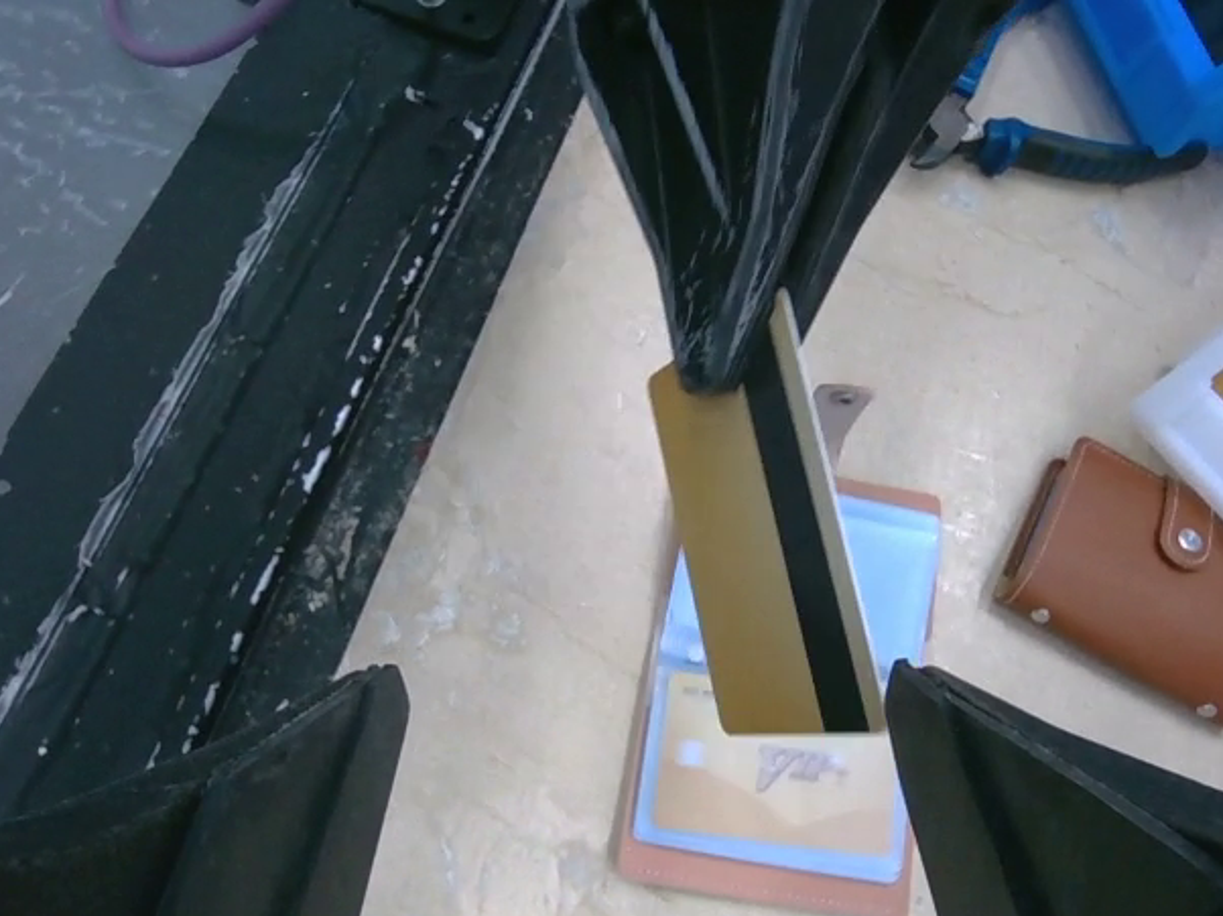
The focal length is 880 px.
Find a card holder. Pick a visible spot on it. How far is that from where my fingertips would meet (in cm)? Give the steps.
Where the fingertips would meet: at (643, 715), depth ≈ 14.6 cm
Card holder: at (1134, 577), depth ≈ 33.8 cm
Forward = object depth - fingertip depth = 33.8 - 14.6 = 19.2 cm
Right of the fingertips ≈ 18.7 cm
Down from the fingertips ≈ -0.5 cm
Straight-line distance = √(forward² + right² + down²) = √(19.2² + 18.7² + (-0.5)²) = 26.8 cm
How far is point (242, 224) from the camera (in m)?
0.362
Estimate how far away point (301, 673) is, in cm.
32.0
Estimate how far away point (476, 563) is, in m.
0.337
